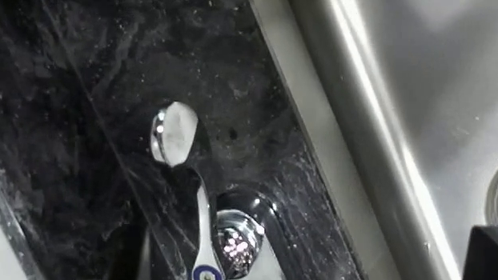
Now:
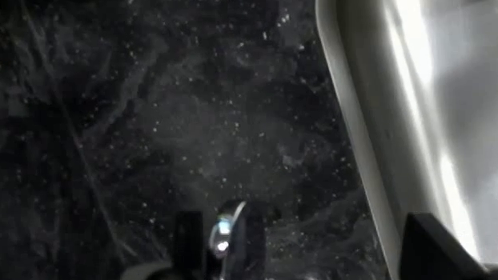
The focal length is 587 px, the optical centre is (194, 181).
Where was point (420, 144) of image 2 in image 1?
[366, 89]
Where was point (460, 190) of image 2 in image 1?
[402, 118]
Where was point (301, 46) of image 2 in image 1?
[236, 8]
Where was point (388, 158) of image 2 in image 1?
[337, 95]
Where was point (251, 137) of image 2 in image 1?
[209, 78]
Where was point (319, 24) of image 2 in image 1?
out of view
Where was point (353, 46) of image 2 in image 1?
[299, 8]
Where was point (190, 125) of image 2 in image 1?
[167, 74]
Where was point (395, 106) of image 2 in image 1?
[339, 53]
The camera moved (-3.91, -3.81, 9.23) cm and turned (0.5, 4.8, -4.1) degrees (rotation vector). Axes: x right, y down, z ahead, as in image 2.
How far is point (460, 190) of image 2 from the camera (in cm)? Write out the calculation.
In image 1: (402, 118)
Lens distortion: small
Without the rotation = (402, 118) rotated by (-0.5, -4.8, 4.1) degrees = (352, 138)
Shift in x = 352 - 460 = -108 px
Pixels from centre = 352 - 194 = 158 px
Depth = (focal length * move right - pixels from centre * move ahead) / shift = (587 * (-3.91) - 158 * 9.23) / (-108) = (-2295.17 - 1458.34) / (-108) = -3753.51 / (-108) = 34.8 cm
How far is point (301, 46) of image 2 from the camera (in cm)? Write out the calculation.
In image 1: (236, 8)
Lens distortion: small
Without the rotation = (236, 8) rotated by (-0.5, -4.8, 4.1) degrees = (199, 16)
Shift in x = 199 - 301 = -102 px
Pixels from centre = 199 - 194 = 5 px
Depth = (focal length * move right - pixels from centre * move ahead) / shift = (587 * (-3.91) - 5 * 9.23) / (-102) = (-2295.17 - 46.15) / (-102) = -2341.32 / (-102) = 23.0 cm
